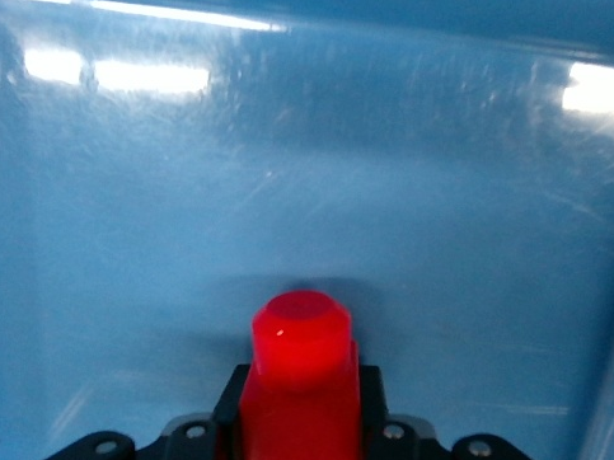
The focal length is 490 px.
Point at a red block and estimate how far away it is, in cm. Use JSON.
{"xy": [300, 407], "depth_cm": 12.4}
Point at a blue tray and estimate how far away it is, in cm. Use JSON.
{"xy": [458, 126], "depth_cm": 13.8}
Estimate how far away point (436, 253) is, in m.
0.149
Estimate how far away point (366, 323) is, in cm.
15.5
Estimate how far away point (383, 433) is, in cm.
11.6
